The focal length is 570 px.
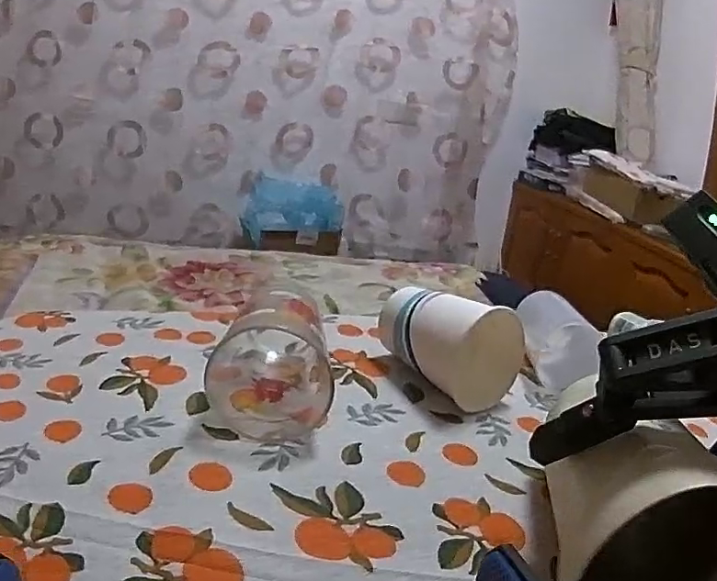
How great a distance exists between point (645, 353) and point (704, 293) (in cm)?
156.8

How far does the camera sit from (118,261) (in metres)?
1.288

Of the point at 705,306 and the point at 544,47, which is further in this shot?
the point at 544,47

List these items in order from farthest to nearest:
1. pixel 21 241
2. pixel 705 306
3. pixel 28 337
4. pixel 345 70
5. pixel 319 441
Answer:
pixel 345 70, pixel 705 306, pixel 21 241, pixel 28 337, pixel 319 441

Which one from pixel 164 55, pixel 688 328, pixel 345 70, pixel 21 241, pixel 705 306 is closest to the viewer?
pixel 688 328

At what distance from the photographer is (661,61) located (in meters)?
2.040

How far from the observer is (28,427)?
0.256 meters

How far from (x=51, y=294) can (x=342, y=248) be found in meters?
1.418

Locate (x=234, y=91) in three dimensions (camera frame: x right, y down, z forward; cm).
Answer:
(-43.6, -77.3, 203.5)

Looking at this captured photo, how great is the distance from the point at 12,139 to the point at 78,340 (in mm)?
1927

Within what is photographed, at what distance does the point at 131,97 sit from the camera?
1.919 metres

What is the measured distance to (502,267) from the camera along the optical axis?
2.581 meters

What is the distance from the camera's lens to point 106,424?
274 mm

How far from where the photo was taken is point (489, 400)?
1.179 ft

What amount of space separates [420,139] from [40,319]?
205.1 cm

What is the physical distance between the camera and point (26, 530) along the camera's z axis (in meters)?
0.189

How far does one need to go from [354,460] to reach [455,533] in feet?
0.225

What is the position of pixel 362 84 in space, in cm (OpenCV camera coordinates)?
(4.2, -82.0, 215.4)

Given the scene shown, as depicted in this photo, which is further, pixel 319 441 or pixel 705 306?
pixel 705 306

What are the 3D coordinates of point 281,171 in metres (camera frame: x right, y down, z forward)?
(-0.288, -0.475, 2.190)

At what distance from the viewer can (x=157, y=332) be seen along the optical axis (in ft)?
1.280

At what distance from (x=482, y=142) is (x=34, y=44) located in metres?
1.806

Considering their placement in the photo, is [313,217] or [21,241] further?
[313,217]
